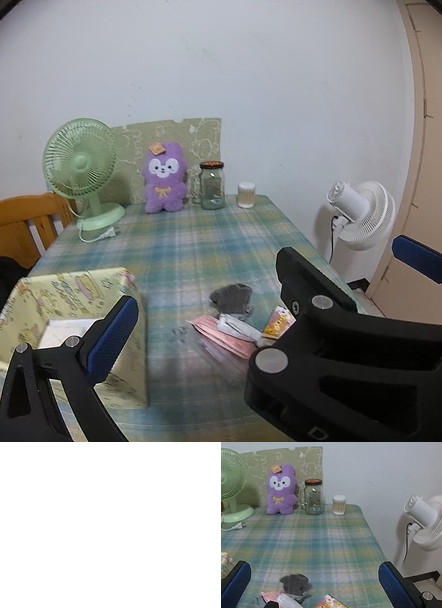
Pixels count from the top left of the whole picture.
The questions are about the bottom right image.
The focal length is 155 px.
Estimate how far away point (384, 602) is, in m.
0.263
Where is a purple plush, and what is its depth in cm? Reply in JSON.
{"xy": [281, 491], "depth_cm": 63.6}
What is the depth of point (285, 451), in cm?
65.3
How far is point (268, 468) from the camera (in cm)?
68.8
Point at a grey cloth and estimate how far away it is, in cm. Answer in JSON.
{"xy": [296, 582], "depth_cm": 27.0}
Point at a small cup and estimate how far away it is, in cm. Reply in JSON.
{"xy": [338, 504], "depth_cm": 63.0}
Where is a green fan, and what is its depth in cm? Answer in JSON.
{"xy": [222, 486], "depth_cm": 51.5}
